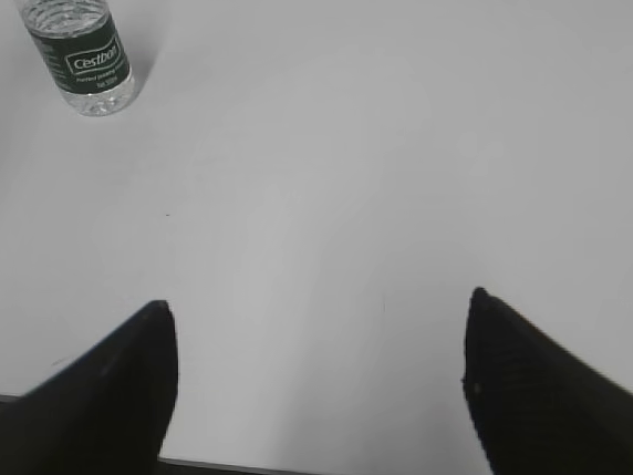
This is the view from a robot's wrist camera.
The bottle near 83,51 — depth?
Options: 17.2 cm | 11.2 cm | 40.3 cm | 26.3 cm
40.3 cm

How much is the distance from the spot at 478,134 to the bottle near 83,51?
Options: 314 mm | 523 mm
314 mm

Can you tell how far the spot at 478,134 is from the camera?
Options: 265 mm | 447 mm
447 mm

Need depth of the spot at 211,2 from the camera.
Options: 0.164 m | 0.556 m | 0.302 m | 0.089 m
0.556 m

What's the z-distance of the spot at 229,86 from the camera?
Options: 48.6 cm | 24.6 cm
48.6 cm

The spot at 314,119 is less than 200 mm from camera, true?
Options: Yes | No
No

